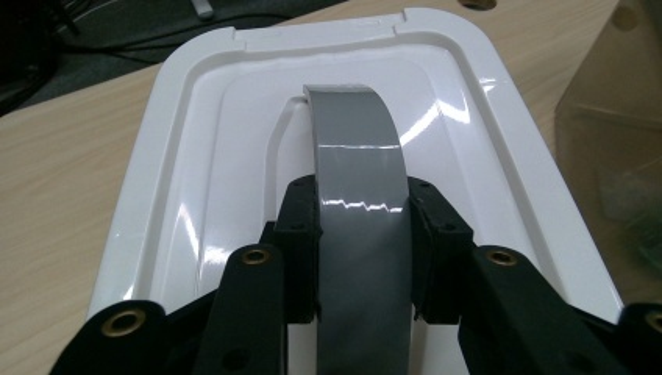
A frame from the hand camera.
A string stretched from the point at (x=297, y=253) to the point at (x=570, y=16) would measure 49.8 cm.
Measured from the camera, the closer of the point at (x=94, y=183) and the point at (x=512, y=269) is the point at (x=512, y=269).
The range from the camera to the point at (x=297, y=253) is 7.5 cm.
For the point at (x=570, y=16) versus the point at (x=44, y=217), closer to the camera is the point at (x=44, y=217).
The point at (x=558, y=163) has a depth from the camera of 28.7 cm.
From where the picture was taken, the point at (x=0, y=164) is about 28.9 cm away.
